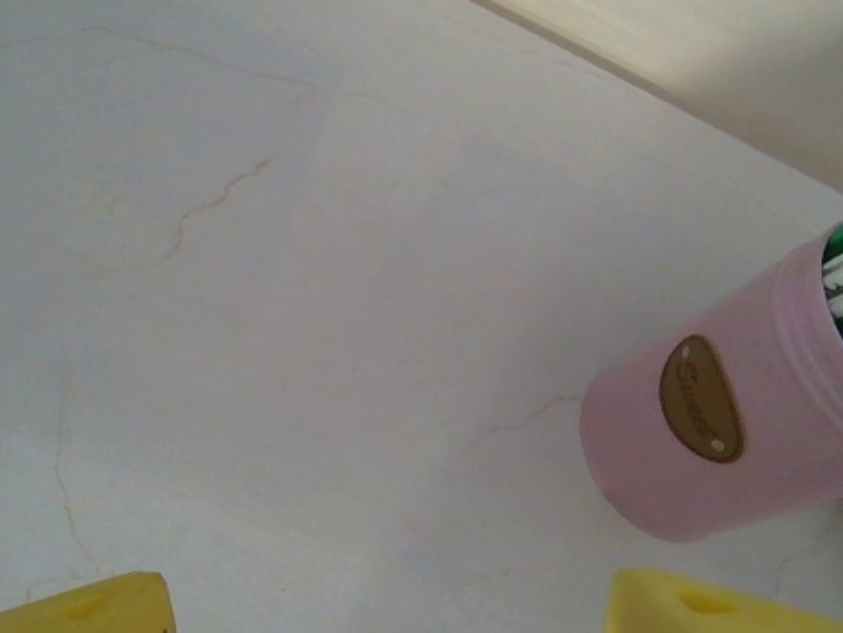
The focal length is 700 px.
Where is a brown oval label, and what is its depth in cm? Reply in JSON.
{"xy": [699, 408], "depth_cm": 30.2}
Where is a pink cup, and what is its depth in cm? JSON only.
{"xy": [746, 418], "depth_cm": 28.4}
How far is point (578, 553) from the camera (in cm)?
34.9
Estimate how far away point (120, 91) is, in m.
0.377
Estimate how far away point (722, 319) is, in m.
0.301
